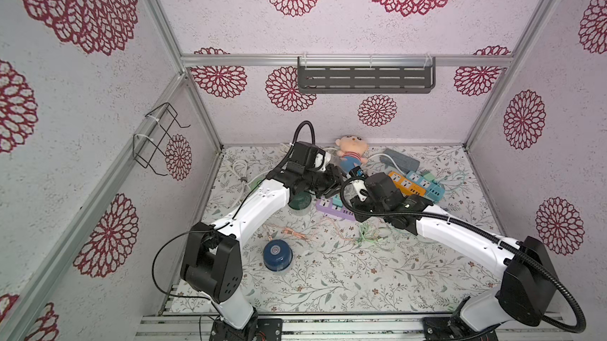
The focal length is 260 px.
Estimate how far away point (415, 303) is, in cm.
81.0
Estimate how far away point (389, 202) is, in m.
0.621
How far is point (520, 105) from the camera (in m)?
0.960
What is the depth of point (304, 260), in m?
0.897
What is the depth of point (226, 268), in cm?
44.6
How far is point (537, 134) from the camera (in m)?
0.873
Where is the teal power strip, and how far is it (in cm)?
(435, 191), 104.3 cm
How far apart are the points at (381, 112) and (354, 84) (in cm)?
25.1
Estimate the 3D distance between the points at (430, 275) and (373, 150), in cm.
58.0
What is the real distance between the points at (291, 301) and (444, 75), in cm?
97.0
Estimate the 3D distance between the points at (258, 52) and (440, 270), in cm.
97.7
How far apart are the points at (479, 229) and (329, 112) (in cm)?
80.1
